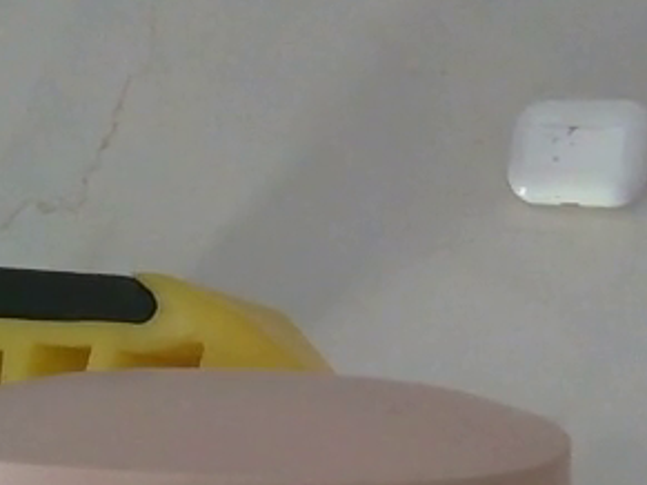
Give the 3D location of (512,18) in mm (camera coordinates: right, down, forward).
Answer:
(88, -103, 409)

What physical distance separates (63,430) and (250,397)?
0.060 feet

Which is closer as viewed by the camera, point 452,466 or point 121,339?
point 452,466

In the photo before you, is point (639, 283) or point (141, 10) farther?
point (141, 10)

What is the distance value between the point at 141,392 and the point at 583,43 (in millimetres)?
347

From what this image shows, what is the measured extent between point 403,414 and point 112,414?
2.6 centimetres

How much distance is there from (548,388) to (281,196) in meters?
0.172

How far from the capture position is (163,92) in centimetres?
51.6

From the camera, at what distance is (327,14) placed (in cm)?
46.7

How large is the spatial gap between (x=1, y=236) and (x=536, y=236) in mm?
347

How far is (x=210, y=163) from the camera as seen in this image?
0.483 metres

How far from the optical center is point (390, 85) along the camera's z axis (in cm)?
43.5

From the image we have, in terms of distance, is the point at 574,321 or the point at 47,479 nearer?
the point at 47,479

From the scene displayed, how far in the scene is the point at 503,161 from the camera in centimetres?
39.3

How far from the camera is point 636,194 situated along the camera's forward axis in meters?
0.352

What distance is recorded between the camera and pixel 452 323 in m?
0.385

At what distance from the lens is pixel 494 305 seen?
0.377 meters

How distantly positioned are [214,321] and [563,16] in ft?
1.086

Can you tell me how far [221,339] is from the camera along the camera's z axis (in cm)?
10.8

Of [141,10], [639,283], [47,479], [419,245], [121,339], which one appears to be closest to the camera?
[47,479]

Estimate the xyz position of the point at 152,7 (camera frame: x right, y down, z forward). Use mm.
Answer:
(-101, -138, 539)

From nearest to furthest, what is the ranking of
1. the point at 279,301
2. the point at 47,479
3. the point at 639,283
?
the point at 47,479 < the point at 639,283 < the point at 279,301

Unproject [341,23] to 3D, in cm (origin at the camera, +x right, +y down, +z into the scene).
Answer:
(1.0, -11.2, 46.1)
